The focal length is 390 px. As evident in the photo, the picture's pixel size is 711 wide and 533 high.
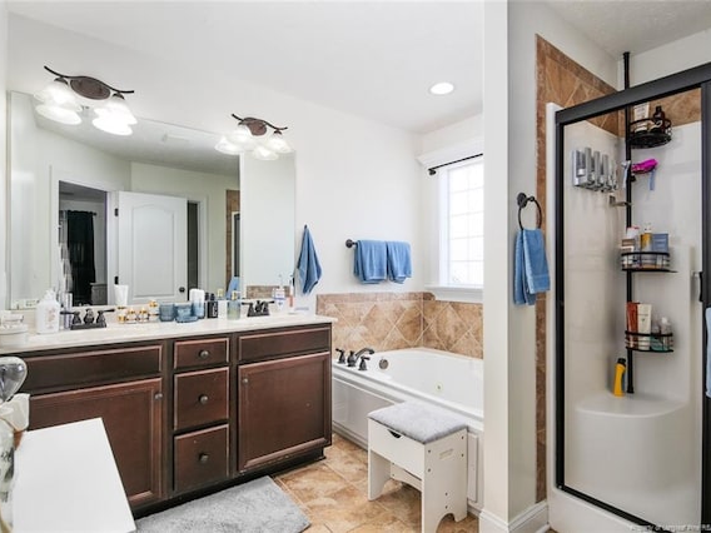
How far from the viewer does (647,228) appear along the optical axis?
2206 millimetres

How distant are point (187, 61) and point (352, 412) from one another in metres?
2.59

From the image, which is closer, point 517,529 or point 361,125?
point 517,529

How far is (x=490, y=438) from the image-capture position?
175 centimetres

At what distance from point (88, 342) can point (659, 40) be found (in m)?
3.34

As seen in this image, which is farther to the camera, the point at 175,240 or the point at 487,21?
the point at 175,240

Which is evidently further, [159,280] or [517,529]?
[159,280]

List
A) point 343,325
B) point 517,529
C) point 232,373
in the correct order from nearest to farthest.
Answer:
point 517,529 < point 232,373 < point 343,325

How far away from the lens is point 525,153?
1803mm

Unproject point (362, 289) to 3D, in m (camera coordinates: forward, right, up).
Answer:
(3.36, 0.06, -0.20)

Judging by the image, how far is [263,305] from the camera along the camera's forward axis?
2.83 metres

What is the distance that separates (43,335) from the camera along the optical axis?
6.24 ft

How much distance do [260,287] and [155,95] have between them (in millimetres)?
1403

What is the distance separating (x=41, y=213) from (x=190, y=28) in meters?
1.30

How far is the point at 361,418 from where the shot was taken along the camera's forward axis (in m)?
2.70

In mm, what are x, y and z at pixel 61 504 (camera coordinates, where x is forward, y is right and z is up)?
(734, -541, -440)

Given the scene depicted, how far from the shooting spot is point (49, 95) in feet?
6.98

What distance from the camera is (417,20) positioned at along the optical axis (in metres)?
2.06

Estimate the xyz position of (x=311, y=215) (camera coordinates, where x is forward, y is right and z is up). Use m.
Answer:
(3.10, -0.35, 0.40)

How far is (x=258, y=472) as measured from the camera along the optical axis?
90.2 inches

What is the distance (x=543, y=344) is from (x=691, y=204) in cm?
114

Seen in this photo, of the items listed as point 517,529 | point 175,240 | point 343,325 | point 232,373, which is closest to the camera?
point 517,529

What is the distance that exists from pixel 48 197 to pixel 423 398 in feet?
7.83
